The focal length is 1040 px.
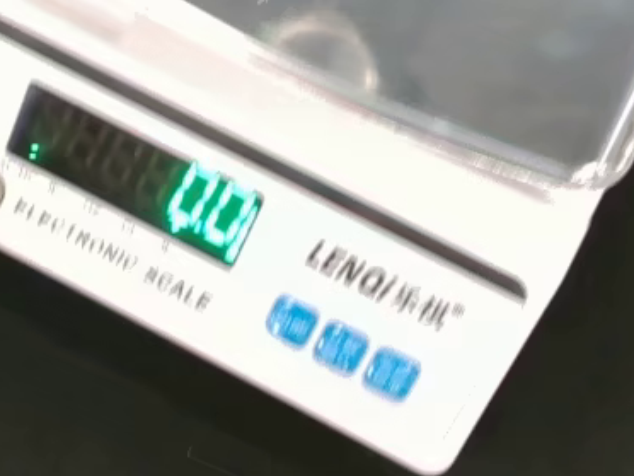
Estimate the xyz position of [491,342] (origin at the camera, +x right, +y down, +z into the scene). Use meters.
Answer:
(0.048, 0.029, 0.294)

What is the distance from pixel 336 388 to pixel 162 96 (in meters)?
0.099

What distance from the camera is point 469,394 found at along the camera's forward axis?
0.300m

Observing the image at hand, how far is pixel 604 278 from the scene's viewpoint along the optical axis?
345mm

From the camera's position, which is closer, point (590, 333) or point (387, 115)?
point (387, 115)

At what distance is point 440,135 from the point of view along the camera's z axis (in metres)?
0.277

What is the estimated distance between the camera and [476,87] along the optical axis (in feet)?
0.919

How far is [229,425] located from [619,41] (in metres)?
0.162

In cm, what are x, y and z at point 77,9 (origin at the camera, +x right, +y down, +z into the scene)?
(-6.8, -6.5, 29.2)

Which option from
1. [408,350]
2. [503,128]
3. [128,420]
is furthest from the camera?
[128,420]

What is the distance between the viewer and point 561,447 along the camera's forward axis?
0.334m

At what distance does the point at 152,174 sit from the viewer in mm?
300

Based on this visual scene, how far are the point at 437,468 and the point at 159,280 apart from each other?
9.8 cm

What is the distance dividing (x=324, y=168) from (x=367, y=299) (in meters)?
0.040

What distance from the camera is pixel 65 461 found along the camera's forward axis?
32.5cm

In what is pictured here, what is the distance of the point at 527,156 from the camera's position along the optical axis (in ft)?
0.904

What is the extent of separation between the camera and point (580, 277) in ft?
1.130

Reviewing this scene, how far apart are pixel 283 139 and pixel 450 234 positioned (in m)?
0.053

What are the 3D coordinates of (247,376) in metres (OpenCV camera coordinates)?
(-0.021, 0.041, 0.312)

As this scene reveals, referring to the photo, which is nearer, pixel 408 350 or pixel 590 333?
pixel 408 350

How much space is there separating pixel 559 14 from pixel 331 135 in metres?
0.069

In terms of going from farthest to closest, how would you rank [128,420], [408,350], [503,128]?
[128,420], [408,350], [503,128]

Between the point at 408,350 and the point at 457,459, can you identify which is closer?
the point at 408,350
